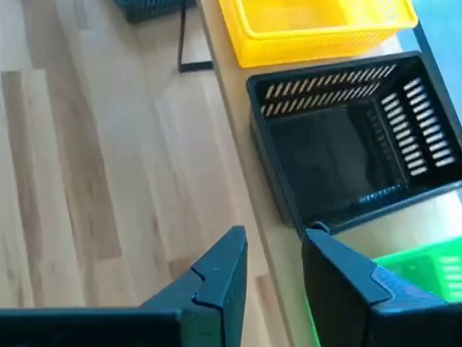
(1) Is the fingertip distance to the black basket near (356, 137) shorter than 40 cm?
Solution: yes
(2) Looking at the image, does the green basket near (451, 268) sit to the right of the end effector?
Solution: yes
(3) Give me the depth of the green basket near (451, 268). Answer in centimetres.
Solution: 27.0 cm
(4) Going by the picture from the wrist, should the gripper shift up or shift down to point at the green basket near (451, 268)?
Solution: down
